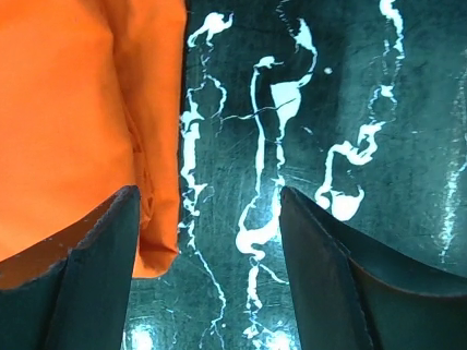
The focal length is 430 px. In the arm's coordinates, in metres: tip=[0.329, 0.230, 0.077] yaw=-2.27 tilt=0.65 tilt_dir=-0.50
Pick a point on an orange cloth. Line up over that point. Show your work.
Orange cloth: at (22, 11)
Spot straight below the gripper: (228, 150)
Offset right in the image ≈ -0.077 m
Offset up in the image ≈ 0.066 m
Image right, in the arm's axes = (cos(yaw), sin(yaw)) = (cos(-2.27), sin(-2.27)) = (-0.644, -0.765)
Image up, in the arm's axes = (-sin(yaw), cos(yaw)) = (0.765, -0.644)
Move = offset right × image right + offset up × image up = -0.077 × (-0.644, -0.765) + 0.066 × (0.765, -0.644) = (0.100, 0.016) m
Target = tip + move = (0.329, 0.230) + (0.100, 0.016) = (0.429, 0.246) m
Distance to move = √(0.100² + 0.016²) = 0.101 m
Lined up already (within 0.02 m)? 0.101 ≥ 0.02, so no
